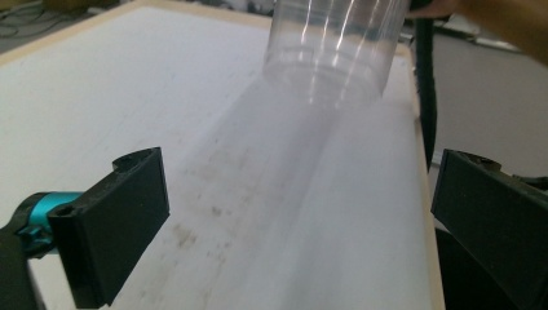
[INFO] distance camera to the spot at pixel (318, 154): 11.1 in
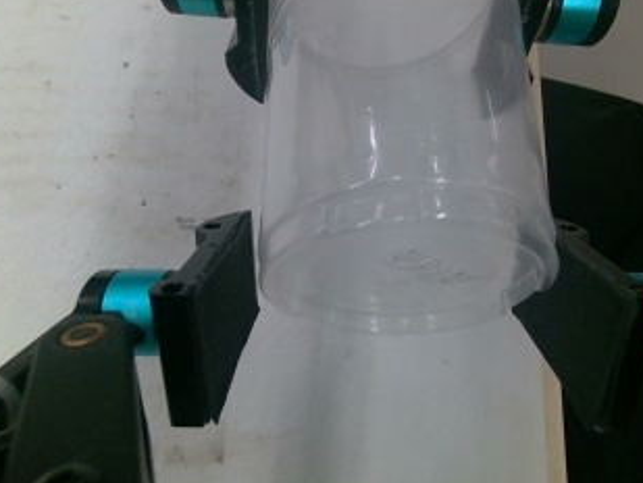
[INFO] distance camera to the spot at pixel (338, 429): 7.5 in
